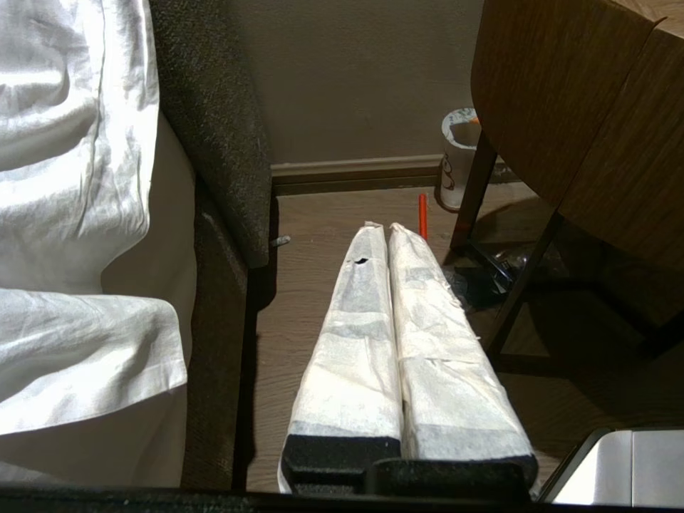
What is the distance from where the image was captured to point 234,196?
0.588 m

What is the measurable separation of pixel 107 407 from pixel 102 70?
0.220 m

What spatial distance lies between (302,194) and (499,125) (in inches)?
26.43

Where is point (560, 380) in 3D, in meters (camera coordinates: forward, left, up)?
(0.730, -0.352, -0.200)

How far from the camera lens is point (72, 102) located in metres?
0.277

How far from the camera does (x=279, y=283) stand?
34.62 inches

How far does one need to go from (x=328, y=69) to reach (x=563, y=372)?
0.621 m

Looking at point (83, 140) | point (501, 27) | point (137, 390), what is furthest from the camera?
point (501, 27)

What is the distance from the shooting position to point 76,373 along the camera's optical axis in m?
0.211

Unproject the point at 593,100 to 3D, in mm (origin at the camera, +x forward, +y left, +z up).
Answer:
(278, -154, 95)

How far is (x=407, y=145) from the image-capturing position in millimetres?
892

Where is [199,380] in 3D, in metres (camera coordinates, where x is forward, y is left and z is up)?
(0.476, 0.148, -0.130)

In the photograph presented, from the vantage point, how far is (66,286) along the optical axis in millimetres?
239

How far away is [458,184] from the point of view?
85.5 cm

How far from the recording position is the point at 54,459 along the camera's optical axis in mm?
220

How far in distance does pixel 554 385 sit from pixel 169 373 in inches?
26.04

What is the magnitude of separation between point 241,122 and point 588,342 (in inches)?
25.84

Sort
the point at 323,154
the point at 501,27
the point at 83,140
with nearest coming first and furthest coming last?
the point at 83,140 < the point at 501,27 < the point at 323,154

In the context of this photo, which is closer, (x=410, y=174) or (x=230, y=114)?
(x=230, y=114)

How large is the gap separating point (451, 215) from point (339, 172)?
0.245 metres

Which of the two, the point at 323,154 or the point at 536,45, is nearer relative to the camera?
the point at 536,45

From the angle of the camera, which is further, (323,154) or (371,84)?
(323,154)

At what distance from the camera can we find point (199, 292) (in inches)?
19.30
